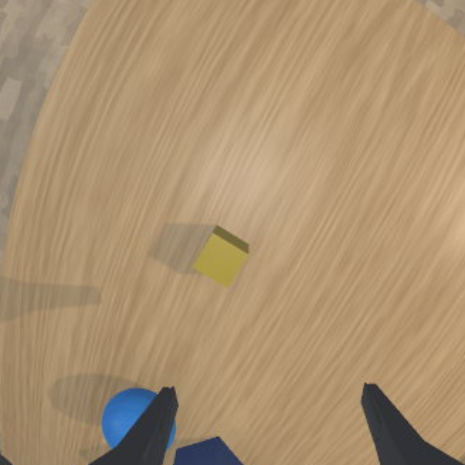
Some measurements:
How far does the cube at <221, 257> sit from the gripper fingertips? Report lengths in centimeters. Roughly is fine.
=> approx. 10 centimeters
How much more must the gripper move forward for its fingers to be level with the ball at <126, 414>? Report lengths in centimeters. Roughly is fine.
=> approx. 6 centimeters
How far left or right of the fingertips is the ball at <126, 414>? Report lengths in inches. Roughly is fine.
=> 4 inches left
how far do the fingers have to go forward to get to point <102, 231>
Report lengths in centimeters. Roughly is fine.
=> approx. 11 centimeters
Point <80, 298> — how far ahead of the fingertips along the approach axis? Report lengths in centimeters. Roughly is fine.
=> approx. 11 centimeters
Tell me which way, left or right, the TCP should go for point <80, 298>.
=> left
